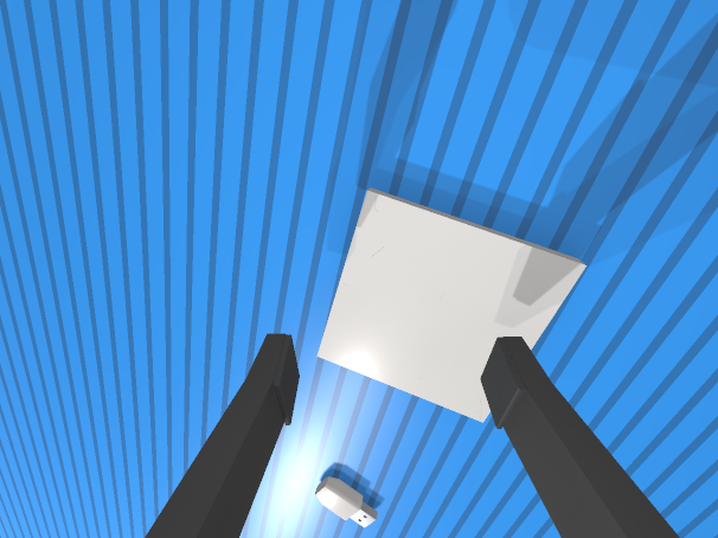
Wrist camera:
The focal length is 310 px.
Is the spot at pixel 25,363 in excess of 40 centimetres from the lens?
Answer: Nope
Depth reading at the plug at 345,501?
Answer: 17.4 centimetres
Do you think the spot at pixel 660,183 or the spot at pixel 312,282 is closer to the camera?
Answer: The spot at pixel 660,183
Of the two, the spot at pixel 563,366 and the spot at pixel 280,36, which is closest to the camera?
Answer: The spot at pixel 280,36
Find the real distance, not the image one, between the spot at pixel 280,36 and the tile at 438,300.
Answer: 10.9 centimetres
